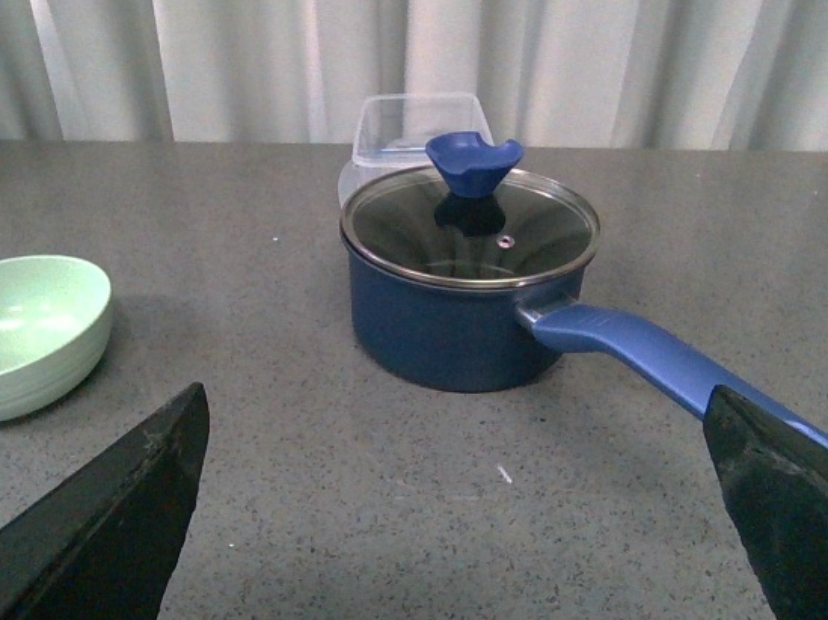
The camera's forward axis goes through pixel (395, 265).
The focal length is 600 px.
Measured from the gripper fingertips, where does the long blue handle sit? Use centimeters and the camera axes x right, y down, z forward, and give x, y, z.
(10.7, 2.0, 15.2)

